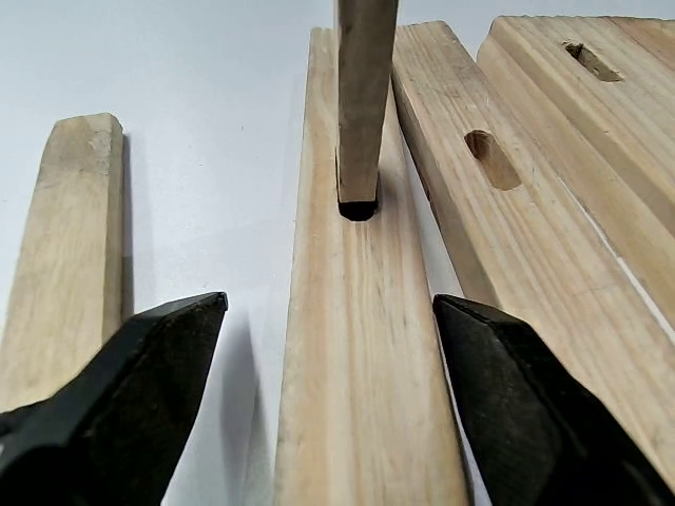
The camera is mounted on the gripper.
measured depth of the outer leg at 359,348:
8.3 cm
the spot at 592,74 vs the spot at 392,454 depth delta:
7.1 cm
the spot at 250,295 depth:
11.3 cm
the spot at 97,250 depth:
10.6 cm
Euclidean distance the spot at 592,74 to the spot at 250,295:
17.5 cm
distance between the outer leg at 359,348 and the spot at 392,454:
2.5 cm
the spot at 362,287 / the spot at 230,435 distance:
5.5 cm
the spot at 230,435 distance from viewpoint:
9.0 cm
